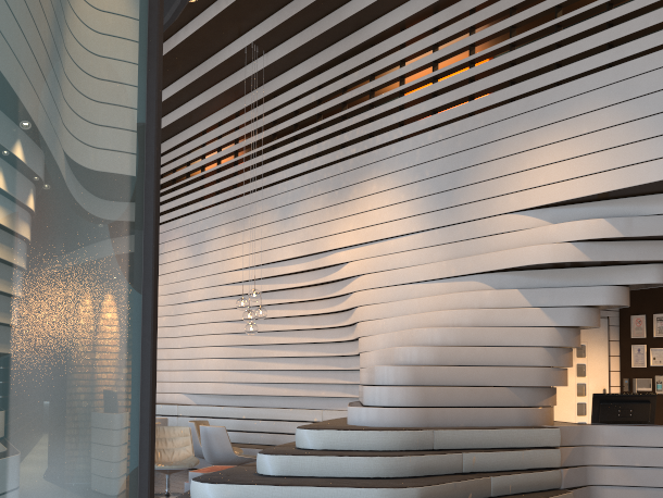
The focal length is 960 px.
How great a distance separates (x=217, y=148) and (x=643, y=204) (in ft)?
26.5

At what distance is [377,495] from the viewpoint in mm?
6680

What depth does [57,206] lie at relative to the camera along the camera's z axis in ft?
5.50

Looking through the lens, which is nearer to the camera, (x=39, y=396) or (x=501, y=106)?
(x=39, y=396)

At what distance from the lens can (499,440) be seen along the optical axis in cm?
804

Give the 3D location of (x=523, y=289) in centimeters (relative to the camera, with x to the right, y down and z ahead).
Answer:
(176, 38, 883)

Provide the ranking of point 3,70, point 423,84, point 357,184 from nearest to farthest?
point 3,70, point 423,84, point 357,184

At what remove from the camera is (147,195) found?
197 cm

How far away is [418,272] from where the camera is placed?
1007 cm

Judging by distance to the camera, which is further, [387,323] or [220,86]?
[220,86]

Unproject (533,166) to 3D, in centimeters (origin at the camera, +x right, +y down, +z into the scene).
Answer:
(183, -74, 883)

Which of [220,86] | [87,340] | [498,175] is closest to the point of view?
[87,340]

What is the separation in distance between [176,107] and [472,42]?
6.69m

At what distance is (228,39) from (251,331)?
12.8ft

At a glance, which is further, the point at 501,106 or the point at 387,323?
the point at 387,323

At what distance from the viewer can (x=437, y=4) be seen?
33.6ft

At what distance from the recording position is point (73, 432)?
1679 mm

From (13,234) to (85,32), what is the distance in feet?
1.42

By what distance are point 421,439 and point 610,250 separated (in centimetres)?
234

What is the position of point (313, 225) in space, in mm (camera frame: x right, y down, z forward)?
(-226, -288, 12041)

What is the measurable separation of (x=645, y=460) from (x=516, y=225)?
2415mm

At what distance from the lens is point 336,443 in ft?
25.0

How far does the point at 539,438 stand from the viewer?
324 inches
